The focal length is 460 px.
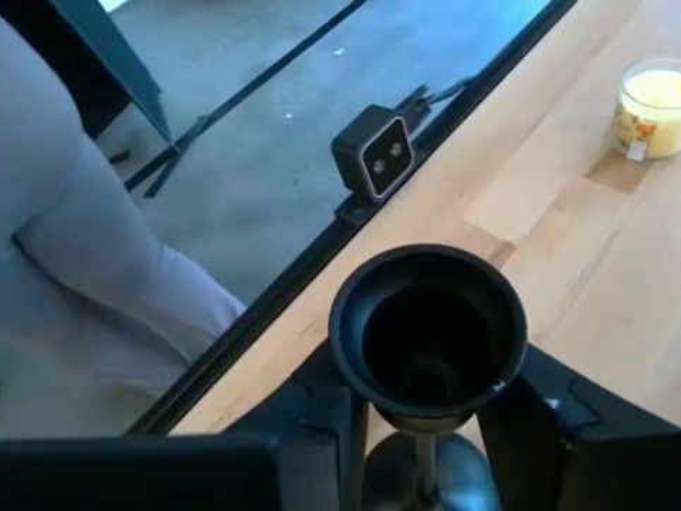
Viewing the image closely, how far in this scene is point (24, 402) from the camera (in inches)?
53.77

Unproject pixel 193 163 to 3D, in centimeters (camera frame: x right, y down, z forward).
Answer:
(-55.9, -35.2, 182.0)

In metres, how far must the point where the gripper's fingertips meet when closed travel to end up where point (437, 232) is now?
0.196

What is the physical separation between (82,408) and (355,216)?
4.207 feet

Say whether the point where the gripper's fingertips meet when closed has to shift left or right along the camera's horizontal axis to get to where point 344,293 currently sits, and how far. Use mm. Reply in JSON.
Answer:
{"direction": "left", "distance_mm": 20}

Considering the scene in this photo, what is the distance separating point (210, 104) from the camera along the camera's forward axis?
2.037 meters

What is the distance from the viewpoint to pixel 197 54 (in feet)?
7.619

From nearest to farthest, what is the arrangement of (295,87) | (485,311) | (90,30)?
(485,311)
(90,30)
(295,87)

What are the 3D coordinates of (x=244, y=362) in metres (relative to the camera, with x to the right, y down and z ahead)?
(-0.056, 0.064, 0.280)

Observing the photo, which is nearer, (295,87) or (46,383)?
(46,383)

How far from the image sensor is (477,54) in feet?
5.785

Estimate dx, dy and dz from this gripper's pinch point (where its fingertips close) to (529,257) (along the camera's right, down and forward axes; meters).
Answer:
(0.093, -0.017, 0.159)

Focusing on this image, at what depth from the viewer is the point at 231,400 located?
26.8cm

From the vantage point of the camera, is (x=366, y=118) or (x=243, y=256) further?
(x=243, y=256)

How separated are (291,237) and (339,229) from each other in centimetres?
116.1

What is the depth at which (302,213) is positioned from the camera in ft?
4.962

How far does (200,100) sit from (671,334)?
2135 millimetres

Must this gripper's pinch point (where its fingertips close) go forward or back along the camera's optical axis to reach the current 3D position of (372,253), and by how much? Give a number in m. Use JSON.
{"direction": "forward", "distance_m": 0.193}

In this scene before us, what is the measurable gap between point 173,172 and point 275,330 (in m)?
1.689

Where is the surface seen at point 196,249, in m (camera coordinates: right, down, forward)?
(-0.467, -0.021, 1.553)

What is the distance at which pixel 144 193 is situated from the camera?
179.4cm

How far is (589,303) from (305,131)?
1.617 metres

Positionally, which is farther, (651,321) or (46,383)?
(46,383)

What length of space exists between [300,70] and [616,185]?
1923 mm

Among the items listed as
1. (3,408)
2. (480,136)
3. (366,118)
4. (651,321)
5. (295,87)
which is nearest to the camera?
(651,321)

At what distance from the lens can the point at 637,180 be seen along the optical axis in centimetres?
27.6

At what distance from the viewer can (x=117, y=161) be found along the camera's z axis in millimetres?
1948
